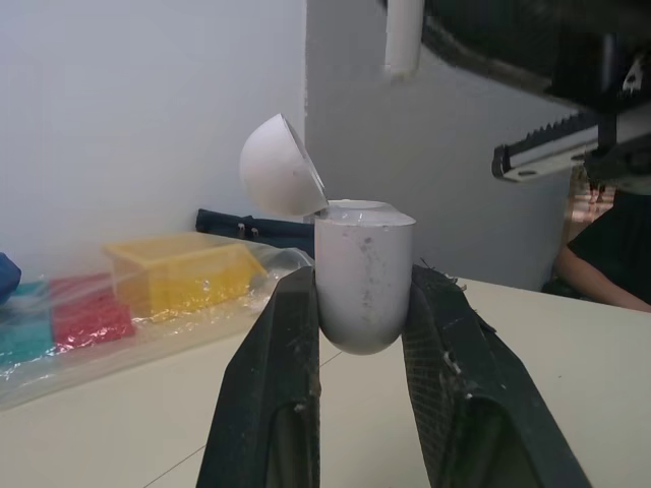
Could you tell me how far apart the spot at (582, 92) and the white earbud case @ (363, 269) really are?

8 cm

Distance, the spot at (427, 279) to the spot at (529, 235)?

89 cm

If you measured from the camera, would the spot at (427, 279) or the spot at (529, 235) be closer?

The spot at (427, 279)

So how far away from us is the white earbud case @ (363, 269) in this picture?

8 cm

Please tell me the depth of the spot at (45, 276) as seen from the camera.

54 cm

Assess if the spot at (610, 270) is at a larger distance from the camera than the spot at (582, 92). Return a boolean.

True

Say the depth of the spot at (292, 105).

88 cm

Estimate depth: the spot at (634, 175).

10 cm

